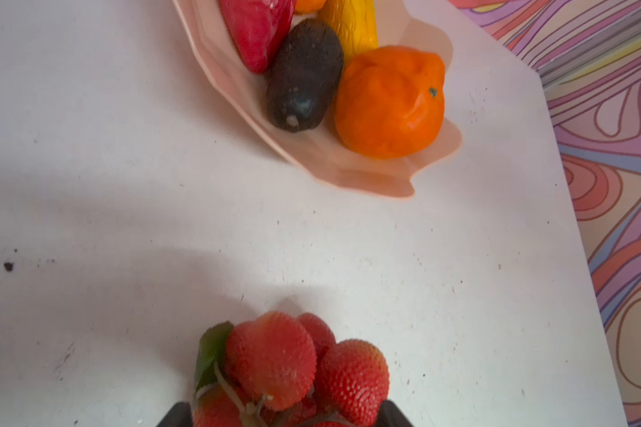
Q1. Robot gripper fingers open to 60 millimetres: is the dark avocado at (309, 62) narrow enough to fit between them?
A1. Yes.

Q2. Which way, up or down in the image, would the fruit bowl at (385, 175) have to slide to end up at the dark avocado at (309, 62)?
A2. up

